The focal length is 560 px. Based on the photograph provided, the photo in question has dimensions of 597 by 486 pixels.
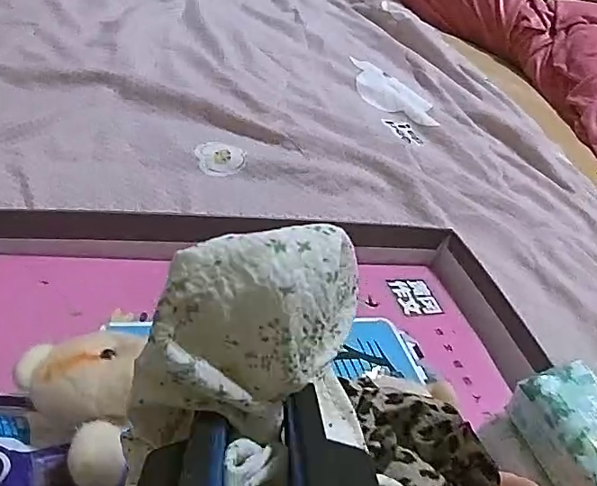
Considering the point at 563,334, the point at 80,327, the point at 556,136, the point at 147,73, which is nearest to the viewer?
the point at 80,327

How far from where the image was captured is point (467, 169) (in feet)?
1.64

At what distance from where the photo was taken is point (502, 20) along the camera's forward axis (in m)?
0.91

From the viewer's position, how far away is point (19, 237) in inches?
10.28

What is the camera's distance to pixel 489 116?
61.2 centimetres

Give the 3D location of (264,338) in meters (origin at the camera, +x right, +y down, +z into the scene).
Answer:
(-0.007, 0.019, 0.106)

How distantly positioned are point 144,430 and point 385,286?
0.26m

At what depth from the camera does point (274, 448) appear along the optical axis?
0.353 feet

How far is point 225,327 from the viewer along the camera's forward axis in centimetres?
10.4

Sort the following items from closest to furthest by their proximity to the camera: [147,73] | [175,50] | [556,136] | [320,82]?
[147,73]
[175,50]
[320,82]
[556,136]

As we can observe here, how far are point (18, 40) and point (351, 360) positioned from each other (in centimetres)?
38.1

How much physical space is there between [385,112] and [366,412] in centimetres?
40.1

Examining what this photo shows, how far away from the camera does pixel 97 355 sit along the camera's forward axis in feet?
0.54

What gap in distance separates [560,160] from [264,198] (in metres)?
0.45

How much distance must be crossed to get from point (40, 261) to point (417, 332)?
21.7 cm

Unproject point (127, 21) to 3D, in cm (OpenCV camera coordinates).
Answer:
(-16.5, -21.9, 49.4)

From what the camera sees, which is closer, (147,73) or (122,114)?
(122,114)

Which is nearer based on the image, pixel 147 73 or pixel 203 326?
pixel 203 326

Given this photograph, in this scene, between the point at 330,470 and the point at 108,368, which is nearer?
the point at 330,470

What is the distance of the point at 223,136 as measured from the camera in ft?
1.32

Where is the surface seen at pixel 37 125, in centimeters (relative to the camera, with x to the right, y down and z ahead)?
(-17.8, -8.2, 34.4)

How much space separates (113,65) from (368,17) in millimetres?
461

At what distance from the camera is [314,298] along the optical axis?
0.366 ft
